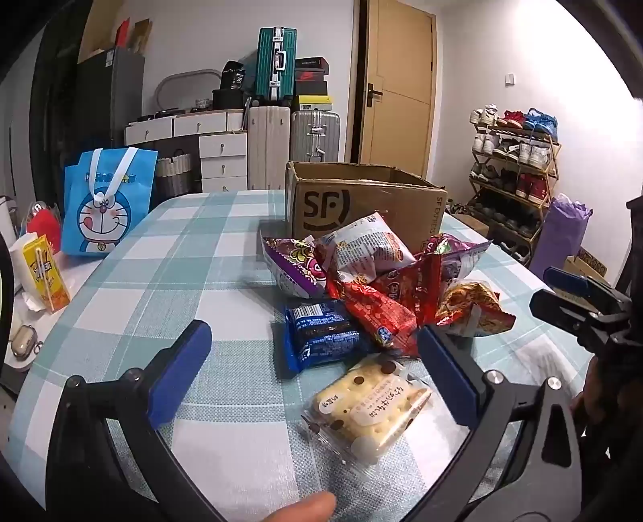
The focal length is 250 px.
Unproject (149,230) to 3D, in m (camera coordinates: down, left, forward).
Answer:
(-0.046, 0.365, 0.458)

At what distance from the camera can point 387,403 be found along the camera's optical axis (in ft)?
0.483

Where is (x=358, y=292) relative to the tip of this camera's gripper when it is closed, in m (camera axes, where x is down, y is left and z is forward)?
(0.003, -0.040, 0.089)

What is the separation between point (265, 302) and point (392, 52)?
10.808ft

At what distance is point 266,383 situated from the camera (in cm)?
19.5

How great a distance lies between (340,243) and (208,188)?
2.173m

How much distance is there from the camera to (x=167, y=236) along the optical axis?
1.445 ft

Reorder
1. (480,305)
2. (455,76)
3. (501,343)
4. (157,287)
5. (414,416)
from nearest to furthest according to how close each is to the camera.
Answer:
(414,416) < (480,305) < (501,343) < (157,287) < (455,76)

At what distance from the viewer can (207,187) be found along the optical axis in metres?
2.103

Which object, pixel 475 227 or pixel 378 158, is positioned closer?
pixel 475 227

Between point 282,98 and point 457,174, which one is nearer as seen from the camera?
point 282,98

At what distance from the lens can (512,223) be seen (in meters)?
1.521

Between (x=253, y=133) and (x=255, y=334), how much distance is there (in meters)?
2.140

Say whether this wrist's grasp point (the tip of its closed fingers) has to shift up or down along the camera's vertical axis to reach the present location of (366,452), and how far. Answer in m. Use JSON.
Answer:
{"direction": "down", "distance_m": 0.097}

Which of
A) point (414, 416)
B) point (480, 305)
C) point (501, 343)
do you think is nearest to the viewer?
point (414, 416)

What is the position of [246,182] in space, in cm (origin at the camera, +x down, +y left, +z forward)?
(-64.2, 62.7, 217.8)

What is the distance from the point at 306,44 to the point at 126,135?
2.169 meters

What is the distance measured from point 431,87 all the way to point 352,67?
1.133 meters

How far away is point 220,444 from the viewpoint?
0.135 meters

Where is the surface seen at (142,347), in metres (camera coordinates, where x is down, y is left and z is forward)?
(0.104, 0.186, 0.205)

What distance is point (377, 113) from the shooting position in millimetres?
2536

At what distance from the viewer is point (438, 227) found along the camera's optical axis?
0.387 metres

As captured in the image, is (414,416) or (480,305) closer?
(414,416)

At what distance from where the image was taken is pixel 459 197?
8.588ft

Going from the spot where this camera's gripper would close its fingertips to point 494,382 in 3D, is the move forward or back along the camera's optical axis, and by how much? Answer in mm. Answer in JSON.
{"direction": "back", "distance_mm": 74}

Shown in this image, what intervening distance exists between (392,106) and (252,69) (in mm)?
1690

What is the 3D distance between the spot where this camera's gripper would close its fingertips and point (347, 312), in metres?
0.104
